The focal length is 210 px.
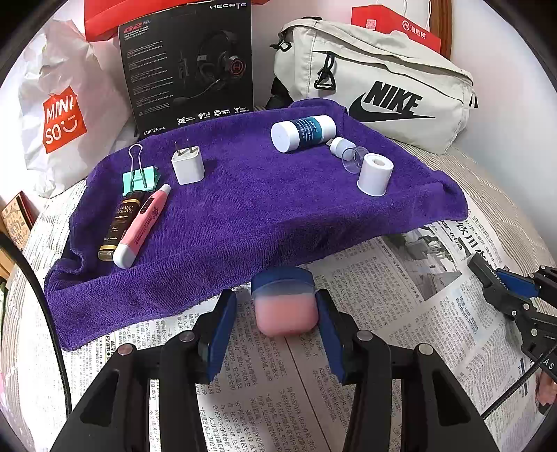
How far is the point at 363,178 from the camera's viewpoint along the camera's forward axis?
0.585ft

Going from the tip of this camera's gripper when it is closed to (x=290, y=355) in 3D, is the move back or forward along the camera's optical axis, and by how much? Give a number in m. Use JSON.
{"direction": "back", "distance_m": 0.026}

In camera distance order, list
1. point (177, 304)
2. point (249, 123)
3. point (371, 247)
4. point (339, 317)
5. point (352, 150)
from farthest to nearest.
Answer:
point (249, 123), point (352, 150), point (371, 247), point (177, 304), point (339, 317)

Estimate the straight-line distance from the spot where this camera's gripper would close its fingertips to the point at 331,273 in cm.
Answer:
4.0

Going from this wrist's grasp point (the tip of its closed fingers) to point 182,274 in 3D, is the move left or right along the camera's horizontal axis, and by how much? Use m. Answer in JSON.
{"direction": "left", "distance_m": 0.048}

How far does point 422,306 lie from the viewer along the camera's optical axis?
0.117m

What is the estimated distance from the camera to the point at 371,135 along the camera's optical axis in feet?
0.707

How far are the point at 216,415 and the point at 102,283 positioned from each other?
94 millimetres

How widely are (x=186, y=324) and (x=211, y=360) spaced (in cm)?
5.5

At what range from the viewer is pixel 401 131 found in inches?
10.43

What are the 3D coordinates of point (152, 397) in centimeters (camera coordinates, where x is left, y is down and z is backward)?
(7.1, 9.0, -8.3)

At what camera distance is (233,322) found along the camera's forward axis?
10.7 cm

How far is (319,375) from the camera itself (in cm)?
9.6

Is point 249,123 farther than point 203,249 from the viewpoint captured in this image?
Yes

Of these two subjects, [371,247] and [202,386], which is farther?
[371,247]

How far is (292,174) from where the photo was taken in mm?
201

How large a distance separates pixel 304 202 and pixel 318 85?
208mm

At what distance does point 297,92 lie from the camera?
0.292 metres

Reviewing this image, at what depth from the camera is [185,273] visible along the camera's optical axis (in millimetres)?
103

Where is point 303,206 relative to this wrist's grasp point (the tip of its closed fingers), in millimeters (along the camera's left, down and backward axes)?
(-23, -63, -40)

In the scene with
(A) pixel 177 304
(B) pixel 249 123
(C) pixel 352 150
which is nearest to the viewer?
(A) pixel 177 304

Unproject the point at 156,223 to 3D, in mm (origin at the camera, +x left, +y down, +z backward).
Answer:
(101, -15, -161)

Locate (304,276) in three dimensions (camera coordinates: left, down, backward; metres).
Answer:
(-0.016, 0.019, -0.113)

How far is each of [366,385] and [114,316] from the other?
5.51 inches

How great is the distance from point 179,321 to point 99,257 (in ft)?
0.307

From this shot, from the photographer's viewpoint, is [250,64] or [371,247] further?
[250,64]

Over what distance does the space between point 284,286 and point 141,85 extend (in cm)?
36.5
